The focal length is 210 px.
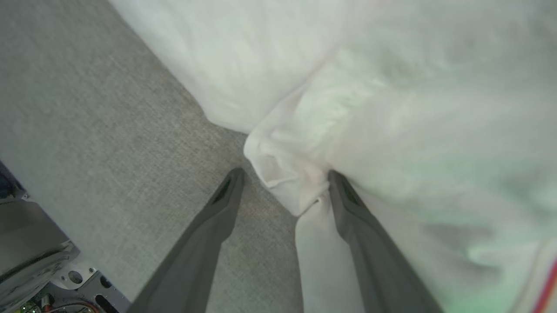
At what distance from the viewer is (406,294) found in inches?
2.13
